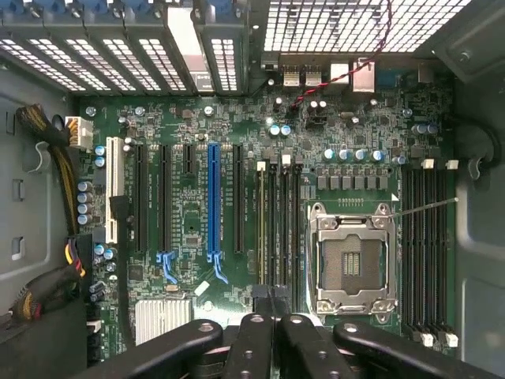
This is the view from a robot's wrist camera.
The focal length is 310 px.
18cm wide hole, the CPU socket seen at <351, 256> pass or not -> Yes
